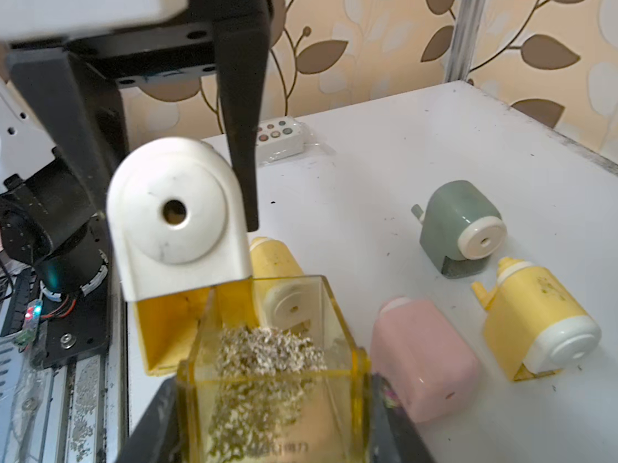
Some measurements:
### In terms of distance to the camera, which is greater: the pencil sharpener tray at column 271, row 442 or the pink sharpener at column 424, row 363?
the pink sharpener

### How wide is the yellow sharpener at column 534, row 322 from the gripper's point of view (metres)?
0.084 metres

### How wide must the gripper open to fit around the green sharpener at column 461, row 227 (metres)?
0.087 metres

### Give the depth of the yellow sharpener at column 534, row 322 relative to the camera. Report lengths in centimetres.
29.1 centimetres

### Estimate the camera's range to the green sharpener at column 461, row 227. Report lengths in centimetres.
36.7 centimetres

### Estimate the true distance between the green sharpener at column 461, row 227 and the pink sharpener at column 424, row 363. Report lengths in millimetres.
151 millimetres

